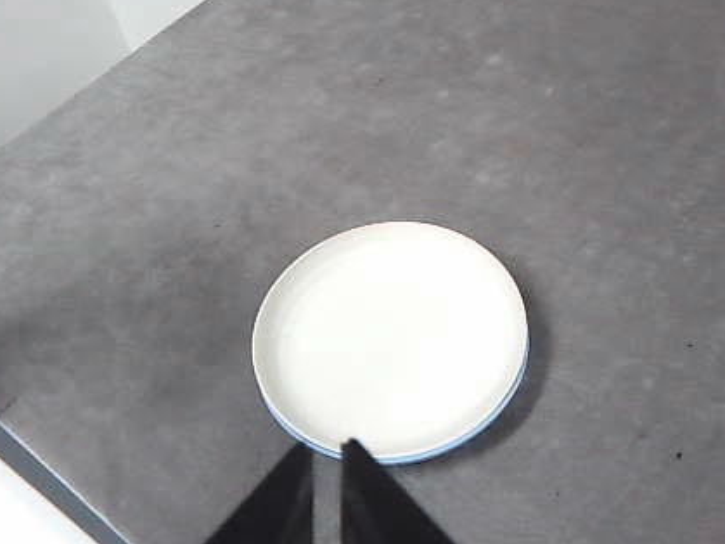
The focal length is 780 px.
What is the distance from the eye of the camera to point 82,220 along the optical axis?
0.757 meters

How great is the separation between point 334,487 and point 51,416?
0.795ft

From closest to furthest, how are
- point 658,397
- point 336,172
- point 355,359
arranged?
1. point 658,397
2. point 355,359
3. point 336,172

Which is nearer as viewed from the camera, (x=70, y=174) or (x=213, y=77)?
(x=70, y=174)

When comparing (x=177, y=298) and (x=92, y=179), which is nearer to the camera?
(x=177, y=298)

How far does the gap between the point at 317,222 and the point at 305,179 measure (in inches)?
2.45

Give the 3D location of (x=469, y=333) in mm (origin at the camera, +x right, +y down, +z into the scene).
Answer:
(78, 45, 575)

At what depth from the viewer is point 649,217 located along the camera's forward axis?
0.631 metres

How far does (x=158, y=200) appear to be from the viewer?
75.7cm

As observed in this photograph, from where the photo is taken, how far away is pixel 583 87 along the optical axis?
0.752 m

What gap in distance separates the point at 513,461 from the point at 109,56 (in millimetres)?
1403

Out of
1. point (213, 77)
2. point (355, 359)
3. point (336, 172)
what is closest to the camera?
point (355, 359)

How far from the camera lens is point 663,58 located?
0.757 m

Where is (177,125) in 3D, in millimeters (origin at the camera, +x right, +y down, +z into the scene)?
(-199, -158, 833)

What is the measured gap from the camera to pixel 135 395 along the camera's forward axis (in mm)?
606

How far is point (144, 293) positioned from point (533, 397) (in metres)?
0.345

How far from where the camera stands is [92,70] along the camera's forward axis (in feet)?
5.282

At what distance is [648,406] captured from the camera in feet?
1.718

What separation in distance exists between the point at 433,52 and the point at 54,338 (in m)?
0.478

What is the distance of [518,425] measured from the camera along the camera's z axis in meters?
0.532

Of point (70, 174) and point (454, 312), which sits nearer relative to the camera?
point (454, 312)

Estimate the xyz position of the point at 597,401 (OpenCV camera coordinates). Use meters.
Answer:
(0.158, 0.087, 0.533)

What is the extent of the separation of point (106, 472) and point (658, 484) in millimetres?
377
